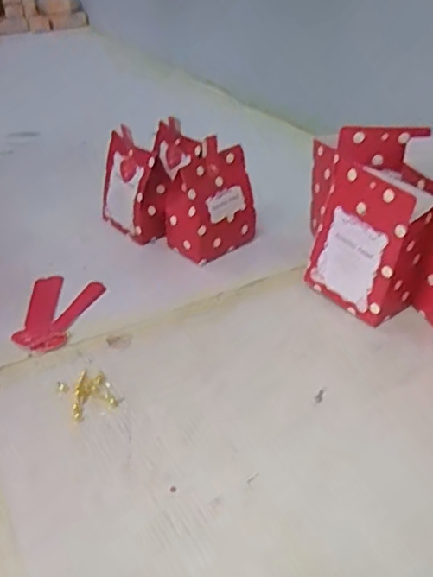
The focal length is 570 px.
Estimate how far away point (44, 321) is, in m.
0.63
